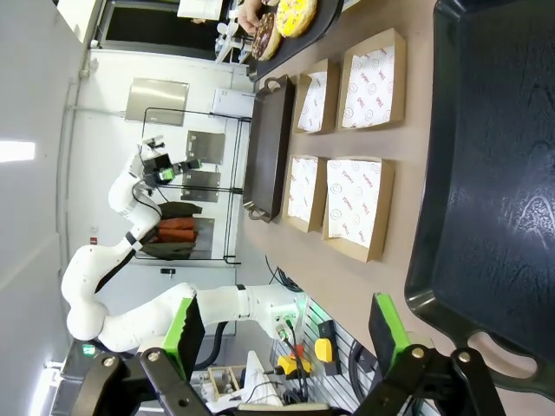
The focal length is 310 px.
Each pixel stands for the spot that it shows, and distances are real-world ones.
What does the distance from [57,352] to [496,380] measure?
4451 millimetres

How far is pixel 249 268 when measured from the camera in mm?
3889

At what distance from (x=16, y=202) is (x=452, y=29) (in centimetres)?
319.0

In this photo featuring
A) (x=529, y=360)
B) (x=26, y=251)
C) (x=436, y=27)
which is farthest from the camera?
(x=26, y=251)

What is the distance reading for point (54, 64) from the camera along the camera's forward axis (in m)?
2.42

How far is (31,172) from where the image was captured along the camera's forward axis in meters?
2.42

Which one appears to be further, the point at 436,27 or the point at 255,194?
the point at 255,194

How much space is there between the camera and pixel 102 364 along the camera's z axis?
82 millimetres

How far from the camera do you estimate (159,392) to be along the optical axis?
7.4 centimetres

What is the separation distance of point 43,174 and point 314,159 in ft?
11.04

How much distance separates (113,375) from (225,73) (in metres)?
4.49

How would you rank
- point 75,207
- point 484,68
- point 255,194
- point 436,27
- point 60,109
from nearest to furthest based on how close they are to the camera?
point 484,68
point 436,27
point 255,194
point 60,109
point 75,207

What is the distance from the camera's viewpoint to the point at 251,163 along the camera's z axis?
1032 mm

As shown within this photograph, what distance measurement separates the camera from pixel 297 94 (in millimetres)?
745

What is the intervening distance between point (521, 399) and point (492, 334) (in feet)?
0.26

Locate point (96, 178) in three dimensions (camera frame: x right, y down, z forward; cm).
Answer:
(-235.6, -48.6, 361.1)

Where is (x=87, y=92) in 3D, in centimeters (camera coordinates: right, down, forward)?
(-250.9, -162.1, 338.8)

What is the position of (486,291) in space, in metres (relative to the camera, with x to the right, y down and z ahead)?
(0.210, 0.076, 0.261)

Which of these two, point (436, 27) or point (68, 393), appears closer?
point (436, 27)

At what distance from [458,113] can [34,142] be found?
133.56 inches

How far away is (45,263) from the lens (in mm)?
2868

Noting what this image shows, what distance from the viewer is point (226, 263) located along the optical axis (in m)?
4.39

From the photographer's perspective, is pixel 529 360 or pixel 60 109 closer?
pixel 529 360
